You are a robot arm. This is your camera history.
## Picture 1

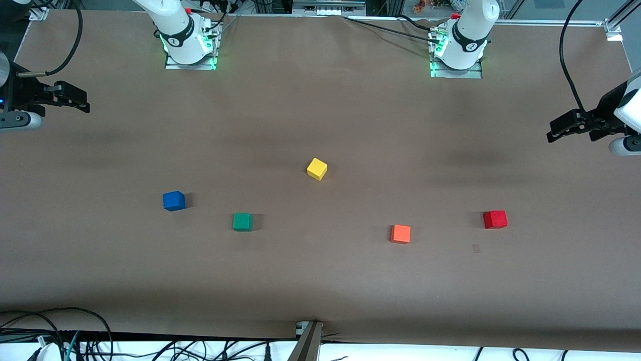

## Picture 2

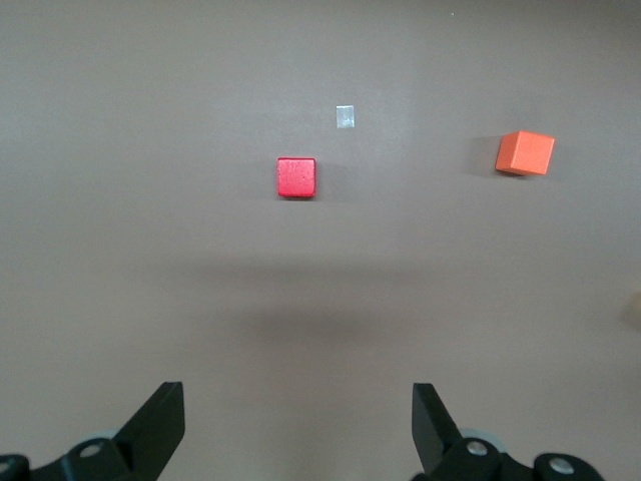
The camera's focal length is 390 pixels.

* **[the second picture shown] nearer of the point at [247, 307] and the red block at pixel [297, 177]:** the red block at pixel [297, 177]
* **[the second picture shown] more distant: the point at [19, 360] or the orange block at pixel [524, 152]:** the point at [19, 360]
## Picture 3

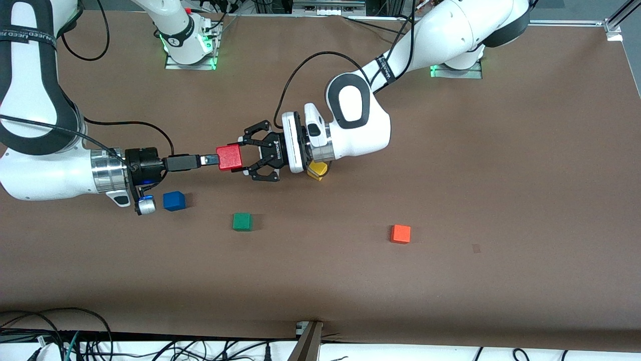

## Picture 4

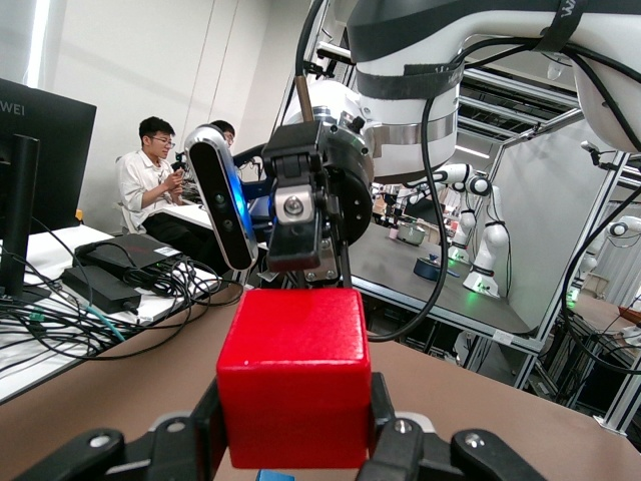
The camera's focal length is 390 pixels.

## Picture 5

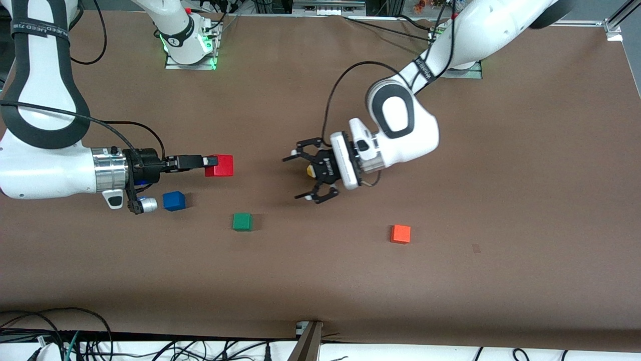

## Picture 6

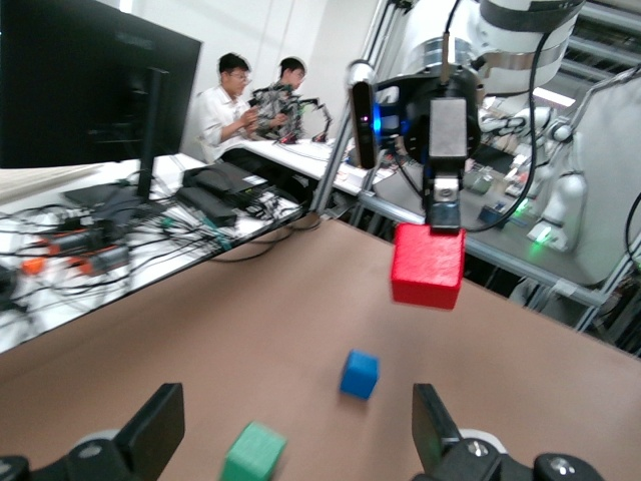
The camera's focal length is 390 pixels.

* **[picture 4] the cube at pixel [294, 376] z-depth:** 119 millimetres
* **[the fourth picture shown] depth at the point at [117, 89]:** 2715 millimetres
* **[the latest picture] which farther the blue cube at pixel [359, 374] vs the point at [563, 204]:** the point at [563, 204]
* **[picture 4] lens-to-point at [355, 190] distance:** 266 millimetres
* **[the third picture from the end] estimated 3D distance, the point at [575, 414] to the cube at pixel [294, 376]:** 1284 millimetres
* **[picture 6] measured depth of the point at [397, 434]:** 570 millimetres
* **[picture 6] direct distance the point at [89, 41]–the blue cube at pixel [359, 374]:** 775 millimetres
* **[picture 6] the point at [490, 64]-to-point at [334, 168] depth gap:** 873 millimetres
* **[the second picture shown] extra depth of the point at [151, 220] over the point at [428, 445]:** 427 millimetres
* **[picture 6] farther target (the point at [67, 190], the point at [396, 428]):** the point at [67, 190]
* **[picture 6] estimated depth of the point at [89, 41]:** 723 millimetres
